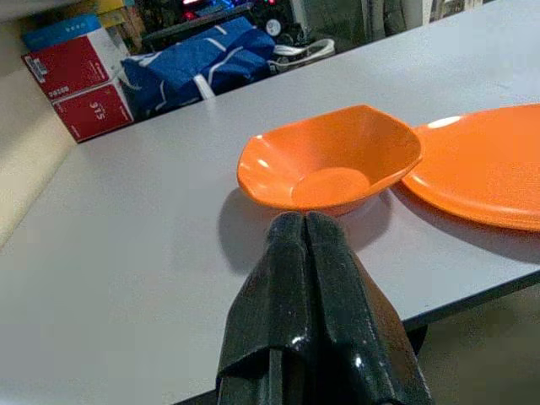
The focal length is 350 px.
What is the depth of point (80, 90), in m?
0.798
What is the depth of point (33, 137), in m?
0.688
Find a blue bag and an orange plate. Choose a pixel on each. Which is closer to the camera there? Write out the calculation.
Blue bag: pixel (222, 59), depth ≈ 82.7 cm
Orange plate: pixel (325, 162), depth ≈ 42.4 cm
Compare the depths: 42.4 < 82.7
Answer: orange plate
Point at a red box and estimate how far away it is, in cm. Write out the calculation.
Location: (98, 110)
Edges: (64, 123), (125, 100)
Apparent size = √((125 - 64)² + (123 - 100)²) = 65 px
Actual size ≈ 15.4 cm
Distance = focal length · actual size / apparent size = 350 · 15.4 / 65 = 82.9 cm
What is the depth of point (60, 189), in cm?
62.4
